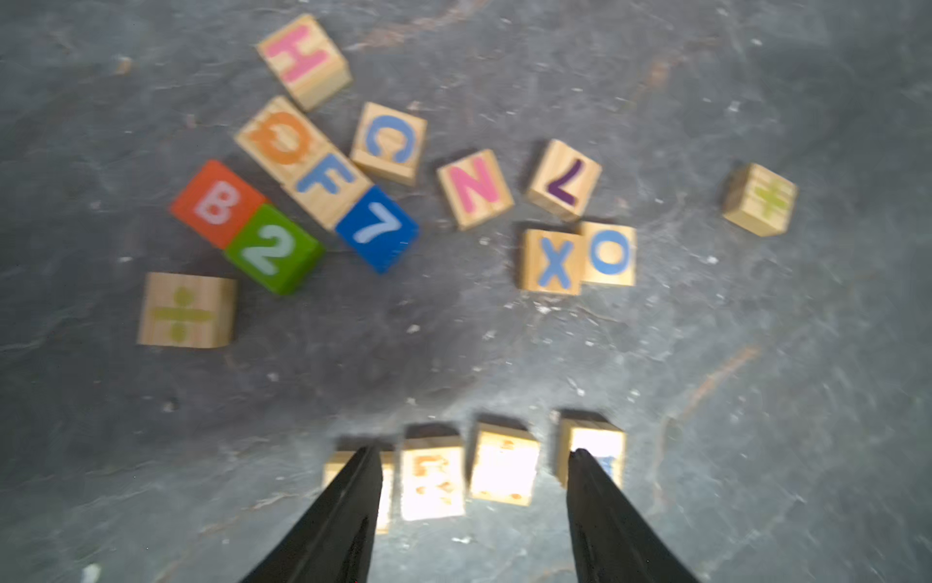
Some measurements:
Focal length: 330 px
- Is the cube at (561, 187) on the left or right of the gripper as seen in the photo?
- Right
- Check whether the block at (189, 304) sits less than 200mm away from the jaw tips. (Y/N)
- Y
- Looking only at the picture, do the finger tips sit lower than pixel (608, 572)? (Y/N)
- N
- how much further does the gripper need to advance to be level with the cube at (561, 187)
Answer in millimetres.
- 114mm
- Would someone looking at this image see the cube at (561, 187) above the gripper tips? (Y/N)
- Y
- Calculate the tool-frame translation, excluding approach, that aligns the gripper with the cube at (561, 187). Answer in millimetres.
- Right by 49mm, up by 53mm
